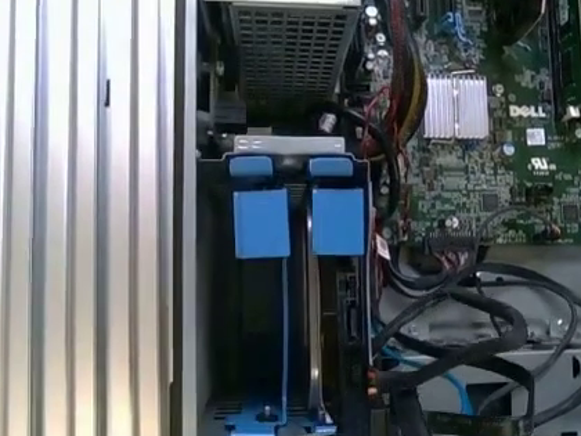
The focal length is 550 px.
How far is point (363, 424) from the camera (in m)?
0.211
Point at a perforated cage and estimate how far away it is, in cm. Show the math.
Pixel: (293, 47)
Endpoints: (240, 54), (345, 54)
Size in pixels = 345 - 240 = 105 px
Real size ≈ 4.9 cm
Depth = focal length × real size / size in pixels = 550 × 4.9 / 105 = 25.7 cm
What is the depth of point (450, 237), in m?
0.358
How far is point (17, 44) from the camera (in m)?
0.357
